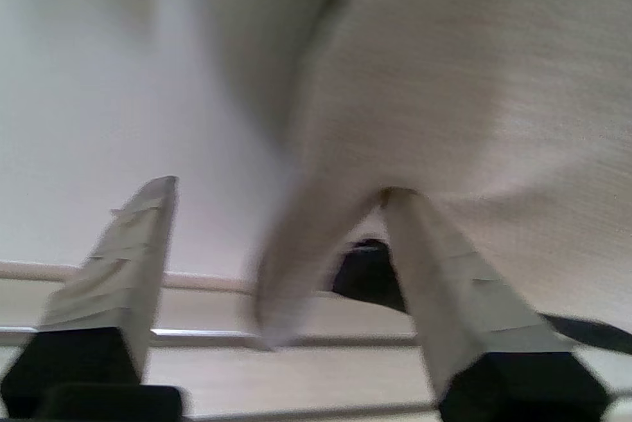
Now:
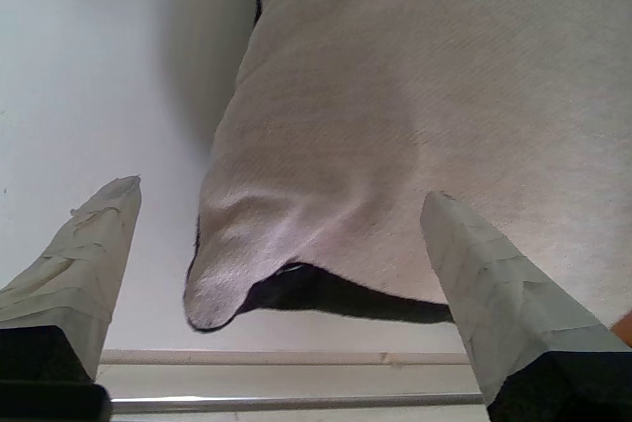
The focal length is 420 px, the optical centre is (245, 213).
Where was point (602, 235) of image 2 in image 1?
out of view
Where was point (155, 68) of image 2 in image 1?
out of view
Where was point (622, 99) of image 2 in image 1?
out of view
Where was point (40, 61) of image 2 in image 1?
out of view
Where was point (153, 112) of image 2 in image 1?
out of view
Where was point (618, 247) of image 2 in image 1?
out of view
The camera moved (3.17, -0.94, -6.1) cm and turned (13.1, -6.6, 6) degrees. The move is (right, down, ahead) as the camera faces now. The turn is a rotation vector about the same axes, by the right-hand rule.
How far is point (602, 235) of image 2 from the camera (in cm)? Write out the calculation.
In image 1: out of view, so can't triangulate
Estimated depth ≈ 19.0 cm
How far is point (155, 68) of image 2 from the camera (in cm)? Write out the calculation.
In image 1: out of view, so can't triangulate
Estimated depth ≈ 26.2 cm
